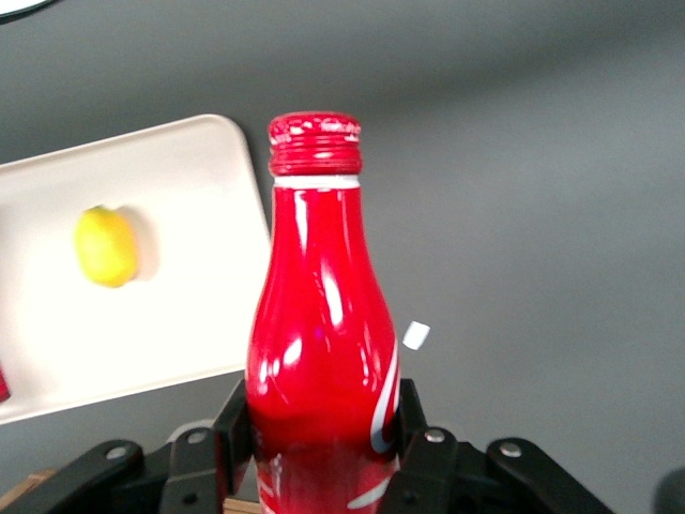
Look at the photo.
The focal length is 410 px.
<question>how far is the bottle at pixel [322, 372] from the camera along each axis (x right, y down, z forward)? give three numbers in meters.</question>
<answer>(-0.006, 0.030, 0.106)</answer>
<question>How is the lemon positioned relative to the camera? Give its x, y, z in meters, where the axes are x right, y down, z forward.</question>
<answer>(-0.228, -0.021, 0.382)</answer>
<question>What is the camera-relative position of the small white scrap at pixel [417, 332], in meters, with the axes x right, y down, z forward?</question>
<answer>(0.076, 0.081, 0.447)</answer>
